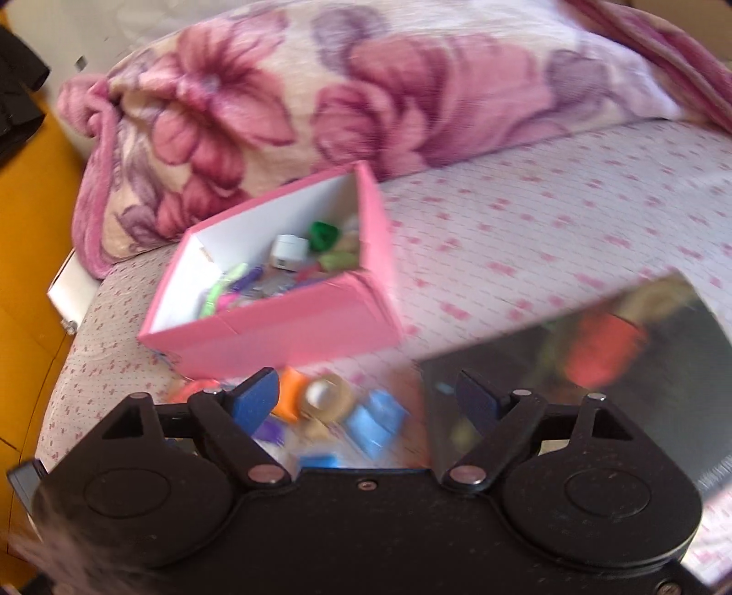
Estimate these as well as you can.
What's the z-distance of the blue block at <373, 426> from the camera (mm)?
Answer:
274 millimeters
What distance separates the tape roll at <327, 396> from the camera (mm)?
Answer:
298 millimeters
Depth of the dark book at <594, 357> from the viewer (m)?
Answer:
0.22 meters
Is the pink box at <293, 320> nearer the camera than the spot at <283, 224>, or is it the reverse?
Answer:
the pink box at <293, 320>
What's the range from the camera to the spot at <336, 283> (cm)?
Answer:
27 centimeters
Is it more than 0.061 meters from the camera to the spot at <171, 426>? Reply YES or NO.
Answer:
YES
